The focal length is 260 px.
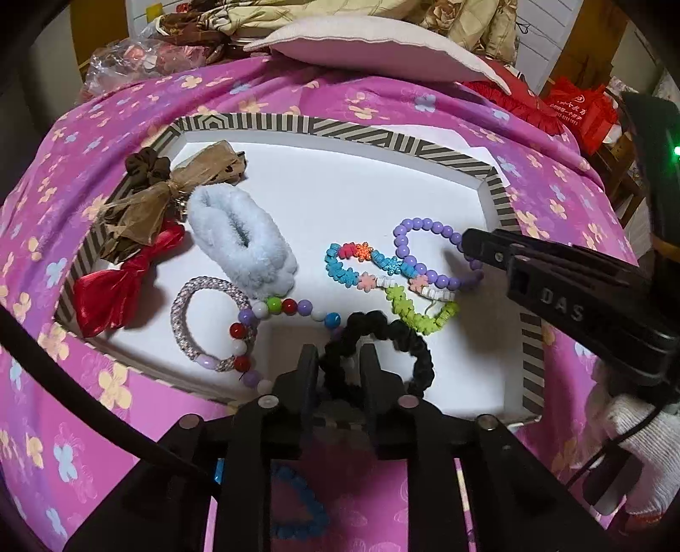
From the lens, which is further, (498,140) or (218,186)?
(498,140)

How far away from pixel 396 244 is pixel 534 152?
0.42m

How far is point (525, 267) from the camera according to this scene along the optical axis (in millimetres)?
78

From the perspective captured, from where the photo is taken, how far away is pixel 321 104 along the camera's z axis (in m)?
0.28

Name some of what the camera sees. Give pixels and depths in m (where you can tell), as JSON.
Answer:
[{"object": "blue band", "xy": [298, 505]}, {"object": "striped tray", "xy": [340, 128], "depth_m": 0.206}, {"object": "purple bead bracelet", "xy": [425, 255]}, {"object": "woven bangle", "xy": [200, 323]}, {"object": "flower-bead bracelet", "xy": [366, 266]}, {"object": "black scrunchie", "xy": [383, 336], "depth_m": 0.151}]

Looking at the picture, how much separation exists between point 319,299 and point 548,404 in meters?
0.21

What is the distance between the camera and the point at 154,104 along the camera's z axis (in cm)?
27.2

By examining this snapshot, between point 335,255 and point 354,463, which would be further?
point 335,255

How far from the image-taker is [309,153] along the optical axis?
8.85 inches

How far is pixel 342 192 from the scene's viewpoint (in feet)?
0.68

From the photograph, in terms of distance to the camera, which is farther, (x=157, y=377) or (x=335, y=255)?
(x=335, y=255)

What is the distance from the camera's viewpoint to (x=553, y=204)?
27.4 centimetres

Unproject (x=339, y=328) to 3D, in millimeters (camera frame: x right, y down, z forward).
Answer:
(-1, 26, 159)

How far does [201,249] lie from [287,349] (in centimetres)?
9.4

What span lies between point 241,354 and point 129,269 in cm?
9.8

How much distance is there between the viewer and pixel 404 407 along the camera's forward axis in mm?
74

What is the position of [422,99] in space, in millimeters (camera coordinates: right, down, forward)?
(123, -280, 306)

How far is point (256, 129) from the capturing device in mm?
211
